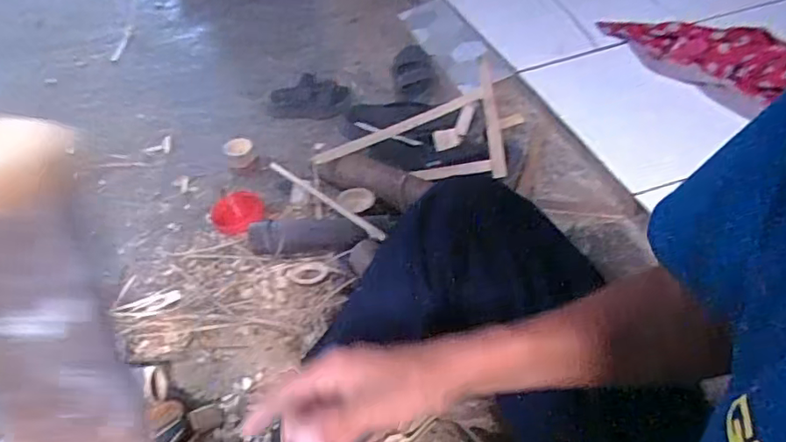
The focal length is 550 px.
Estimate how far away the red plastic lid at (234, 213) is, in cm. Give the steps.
Edge pixels: (209, 213), (265, 213)
Physical size ≈ 10.5 cm
Size in the image = 265 − 209 = 56 px
Distance from the camera = focal length × physical size / size in the image = 550 × 10.5 / 56 = 103.1 cm
